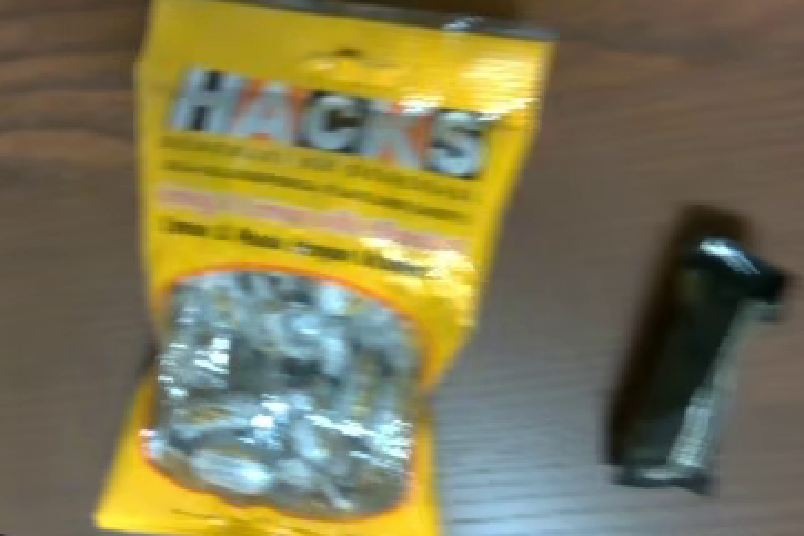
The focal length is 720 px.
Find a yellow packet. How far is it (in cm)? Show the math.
Position in the image: (338, 116)
Edge pixels: (142, 249), (475, 303)
Size in the image = sqrt((475 - 142)^2 + (303 - 249)^2) = 337 px
True size: about 9.6 cm
Depth = focal length * true size / size in the image = 720 * 9.6 / 337 = 20.5 cm
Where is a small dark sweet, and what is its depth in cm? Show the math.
Position in the image: (725, 296)
Edge pixels: (652, 485), (741, 250)
Size in the image = sqrt((741 - 652)^2 + (485 - 250)^2) = 251 px
True size: about 7.6 cm
Depth = focal length * true size / size in the image = 720 * 7.6 / 251 = 21.8 cm
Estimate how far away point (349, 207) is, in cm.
19.8
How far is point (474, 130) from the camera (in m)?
0.201
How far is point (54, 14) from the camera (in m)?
0.215
